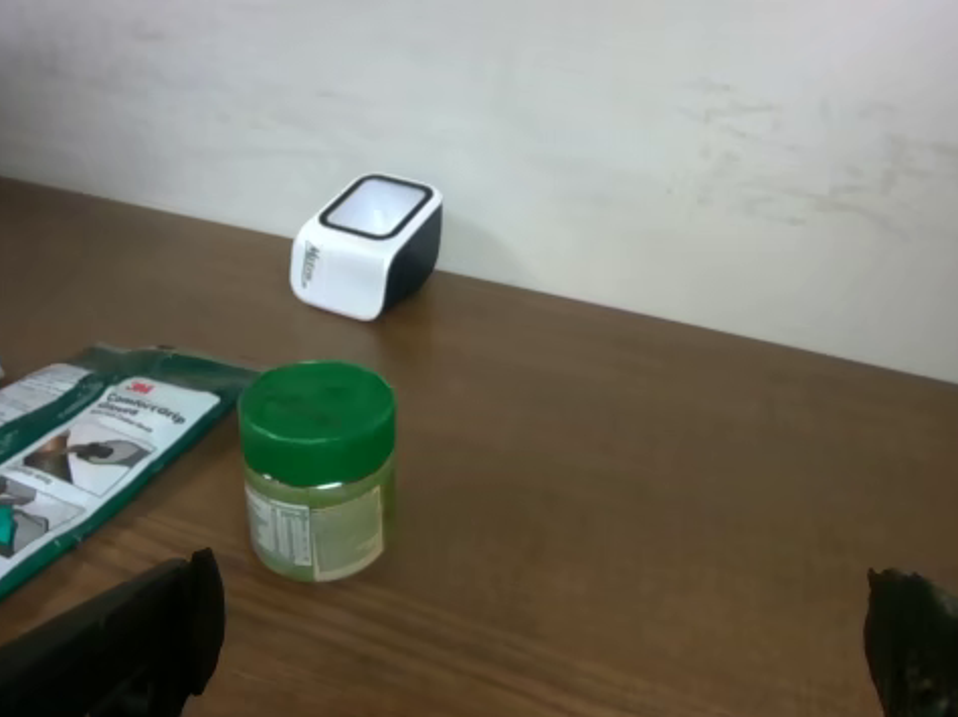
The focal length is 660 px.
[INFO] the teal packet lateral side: left
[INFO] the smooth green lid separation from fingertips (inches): 8.2
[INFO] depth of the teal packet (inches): 12.5
